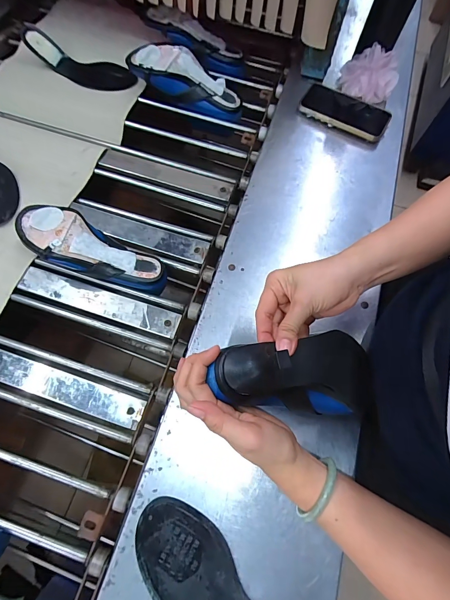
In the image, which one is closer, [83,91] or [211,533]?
[211,533]

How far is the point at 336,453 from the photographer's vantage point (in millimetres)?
390

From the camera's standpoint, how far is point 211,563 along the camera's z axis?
0.340 meters

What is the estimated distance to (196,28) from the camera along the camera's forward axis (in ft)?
2.100

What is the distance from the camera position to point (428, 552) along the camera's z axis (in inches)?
10.30

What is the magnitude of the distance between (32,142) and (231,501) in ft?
2.262

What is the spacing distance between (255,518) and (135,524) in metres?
0.134

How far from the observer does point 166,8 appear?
2.017 ft

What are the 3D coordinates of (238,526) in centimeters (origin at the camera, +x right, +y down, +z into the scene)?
(1.6, 25.4, 35.6)

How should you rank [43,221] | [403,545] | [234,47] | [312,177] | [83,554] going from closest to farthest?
[403,545]
[83,554]
[43,221]
[312,177]
[234,47]

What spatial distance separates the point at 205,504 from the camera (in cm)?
36.4

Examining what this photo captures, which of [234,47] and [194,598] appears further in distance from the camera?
[234,47]

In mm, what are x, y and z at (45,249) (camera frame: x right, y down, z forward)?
(-254, -71, 448)

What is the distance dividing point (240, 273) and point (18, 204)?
15.97 inches

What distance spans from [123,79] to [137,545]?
2.689ft

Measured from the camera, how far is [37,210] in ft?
1.586

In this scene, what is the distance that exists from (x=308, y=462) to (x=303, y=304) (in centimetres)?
14.5

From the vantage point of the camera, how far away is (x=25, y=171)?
1.861 ft

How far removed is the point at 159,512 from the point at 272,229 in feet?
1.370

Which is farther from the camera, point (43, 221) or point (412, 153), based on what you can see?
point (412, 153)

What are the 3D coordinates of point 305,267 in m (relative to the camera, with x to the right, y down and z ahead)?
(0.082, -0.034, 0.324)

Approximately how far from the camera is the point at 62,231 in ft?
1.510

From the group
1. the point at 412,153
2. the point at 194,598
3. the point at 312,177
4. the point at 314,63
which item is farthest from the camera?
the point at 412,153
